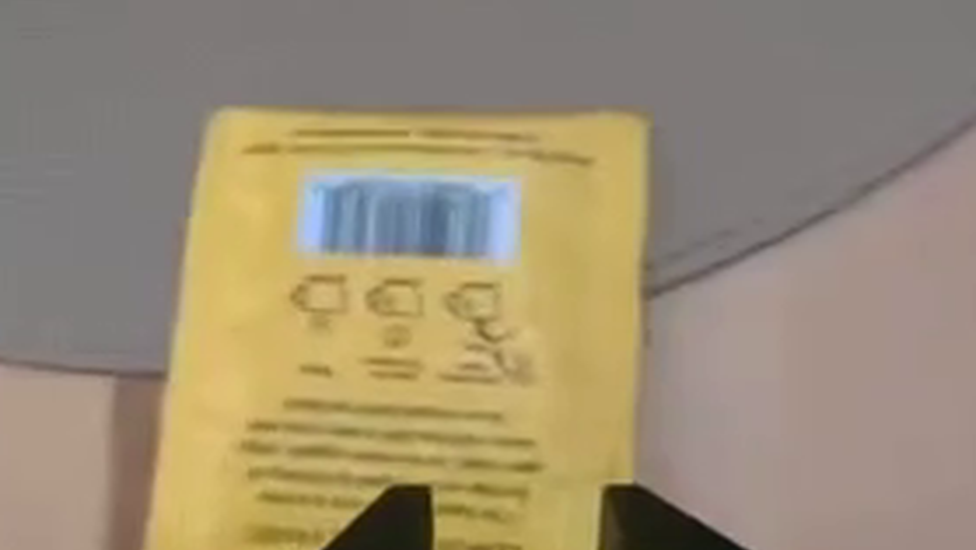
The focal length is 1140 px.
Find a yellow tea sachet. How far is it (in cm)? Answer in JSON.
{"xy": [411, 373], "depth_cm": 15.4}
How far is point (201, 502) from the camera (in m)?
0.15
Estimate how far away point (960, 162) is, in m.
0.16
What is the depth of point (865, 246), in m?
0.16
